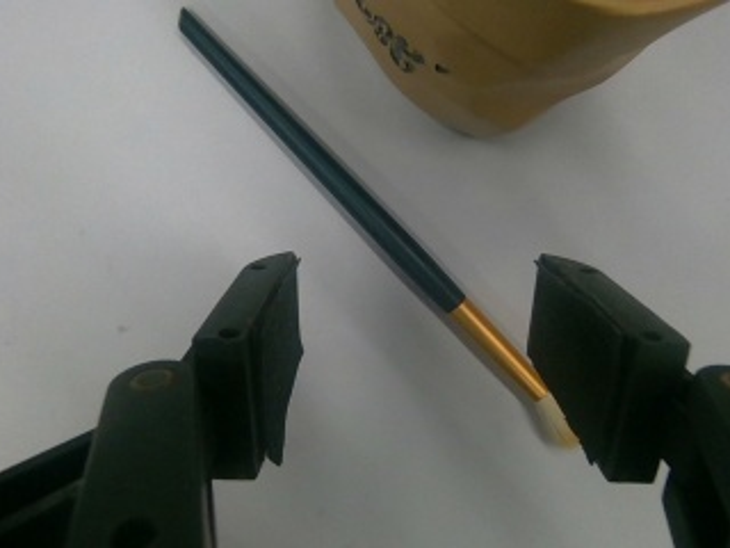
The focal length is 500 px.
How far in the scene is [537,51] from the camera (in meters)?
0.074

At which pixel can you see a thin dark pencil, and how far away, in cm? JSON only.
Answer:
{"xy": [347, 190], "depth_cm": 13.3}

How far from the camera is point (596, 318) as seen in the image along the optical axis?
7.9 cm

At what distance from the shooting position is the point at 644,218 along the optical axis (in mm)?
138

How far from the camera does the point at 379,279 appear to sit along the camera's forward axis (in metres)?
0.137

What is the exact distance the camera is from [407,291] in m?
0.137

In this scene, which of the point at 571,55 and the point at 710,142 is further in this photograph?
the point at 710,142

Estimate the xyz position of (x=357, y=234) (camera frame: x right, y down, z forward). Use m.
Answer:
(-0.002, -0.011, 0.136)

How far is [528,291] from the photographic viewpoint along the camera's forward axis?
138mm

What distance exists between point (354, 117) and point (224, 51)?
38 millimetres

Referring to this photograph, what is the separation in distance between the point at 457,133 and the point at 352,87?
3.1 cm

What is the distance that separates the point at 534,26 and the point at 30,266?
0.138 meters

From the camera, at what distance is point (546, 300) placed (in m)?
0.095

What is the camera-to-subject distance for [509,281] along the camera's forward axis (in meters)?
0.138

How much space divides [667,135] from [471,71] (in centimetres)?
8.0

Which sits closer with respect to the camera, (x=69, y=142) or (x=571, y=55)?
(x=571, y=55)

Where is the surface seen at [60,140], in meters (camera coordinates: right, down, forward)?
(-0.082, -0.036, 0.133)
